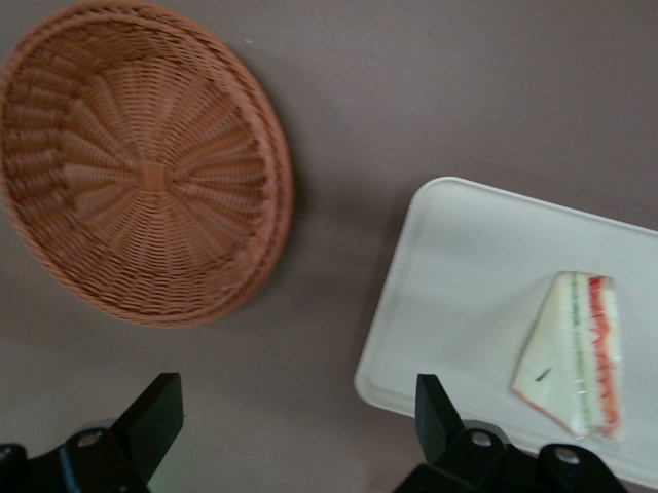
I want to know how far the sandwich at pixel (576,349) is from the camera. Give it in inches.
Its depth is about 15.2 inches.

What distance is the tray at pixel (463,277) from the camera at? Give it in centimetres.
Depth: 39.8 centimetres.

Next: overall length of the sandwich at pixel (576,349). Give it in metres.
Maybe 0.155 metres.

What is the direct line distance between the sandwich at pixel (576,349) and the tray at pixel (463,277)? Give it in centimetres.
About 12.9 centimetres.

